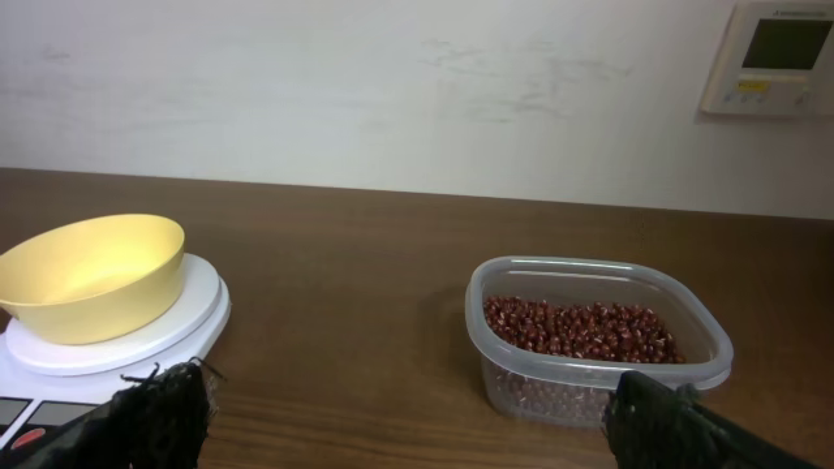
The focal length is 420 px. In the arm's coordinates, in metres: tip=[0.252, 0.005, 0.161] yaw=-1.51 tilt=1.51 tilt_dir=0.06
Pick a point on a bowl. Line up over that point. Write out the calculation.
Bowl: at (549, 388)
Spot straight below the gripper: below the picture
Gap right in the picture ≈ 0.084 m
Gap up in the picture ≈ 0.115 m
Picture right, in the arm's axes = (cos(yaw), sin(yaw)) = (cos(-1.51), sin(-1.51)) = (0.061, -0.998)
Picture up, in the arm's axes = (-sin(yaw), cos(yaw)) = (0.998, 0.061)
Move = gap right * picture right + gap up * picture up = 0.084 * (0.061, -0.998) + 0.115 * (0.998, 0.061) = (0.120, -0.077) m
Target = tip + move = (0.252, 0.005) + (0.120, -0.077) = (0.372, -0.072) m
Length of the move = sqrt(0.120^2 + (-0.077)^2) = 0.143 m
Lined up before moving (within 0.02 m)? 0.143 >= 0.02, so no
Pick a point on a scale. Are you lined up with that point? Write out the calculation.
Scale: at (59, 378)
Spot straight below the gripper: below the picture
Gap right in the picture ≈ -0.233 m
Gap up in the picture ≈ 0.129 m
Picture right, in the arm's axes = (cos(yaw), sin(yaw)) = (cos(-1.51), sin(-1.51)) = (0.061, -0.998)
Picture up, in the arm's axes = (-sin(yaw), cos(yaw)) = (0.998, 0.061)
Move = gap right * picture right + gap up * picture up = -0.233 * (0.061, -0.998) + 0.129 * (0.998, 0.061) = (0.115, 0.240) m
Target = tip + move = (0.252, 0.005) + (0.115, 0.240) = (0.367, 0.245) m
Length of the move = sqrt(0.115^2 + 0.240^2) = 0.266 m
Lined up (within 0.02 m)? 0.266 >= 0.02, so no
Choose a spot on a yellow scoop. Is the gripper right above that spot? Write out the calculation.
Yellow scoop: at (91, 278)
Spot straight below the gripper: below the picture
Gap right in the picture ≈ -0.261 m
Gap up in the picture ≈ 0.213 m
Picture right, in the arm's axes = (cos(yaw), sin(yaw)) = (cos(-1.51), sin(-1.51)) = (0.061, -0.998)
Picture up, in the arm's axes = (-sin(yaw), cos(yaw)) = (0.998, 0.061)
Move = gap right * picture right + gap up * picture up = -0.261 * (0.061, -0.998) + 0.213 * (0.998, 0.061) = (0.197, 0.273) m
Target = tip + move = (0.252, 0.005) + (0.197, 0.273) = (0.449, 0.278) m
Length of the move = sqrt(0.197^2 + 0.273^2) = 0.337 m
Lined up (within 0.02 m)? 0.337 >= 0.02, so no
